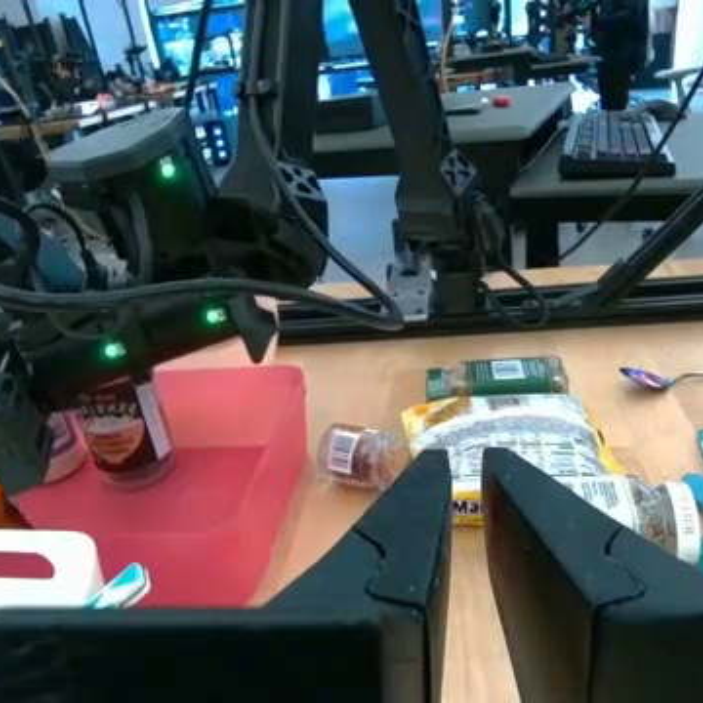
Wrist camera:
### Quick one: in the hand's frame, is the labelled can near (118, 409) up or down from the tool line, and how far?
down: 12.9 centimetres

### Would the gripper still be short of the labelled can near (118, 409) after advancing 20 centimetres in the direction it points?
yes

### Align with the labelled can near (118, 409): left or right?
left

